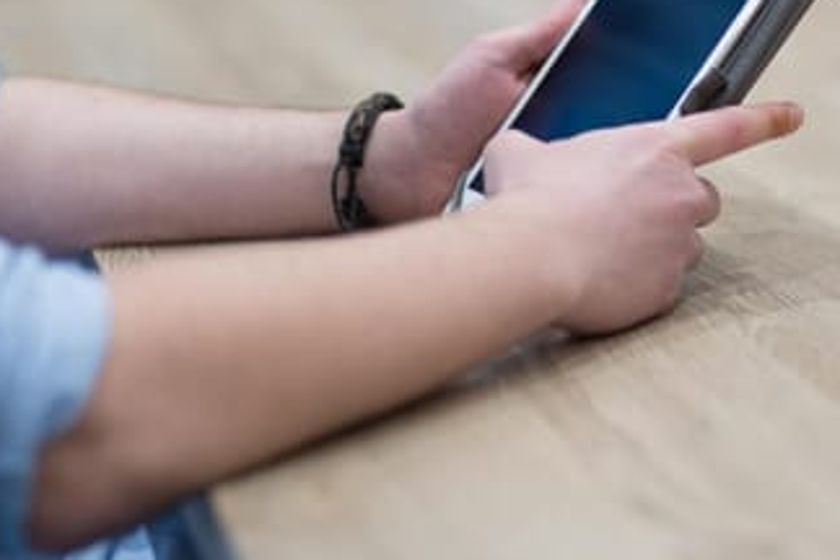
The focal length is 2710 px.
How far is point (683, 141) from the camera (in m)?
1.366
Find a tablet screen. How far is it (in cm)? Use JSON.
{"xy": [649, 29], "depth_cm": 145.5}
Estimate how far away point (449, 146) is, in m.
1.516
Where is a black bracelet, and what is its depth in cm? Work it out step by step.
Location: (356, 159)
Edges: (340, 229), (372, 94)
Size in pixels = sqrt((372 - 340)^2 + (229 - 94)^2) = 139 px
True size ≈ 7.8 cm
Distance from the camera = focal length * true size / size in pixels = 2710 * 7.8 / 139 = 152.1 cm
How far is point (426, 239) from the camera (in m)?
1.285
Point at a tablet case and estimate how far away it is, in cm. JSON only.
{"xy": [779, 1], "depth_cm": 137.6}
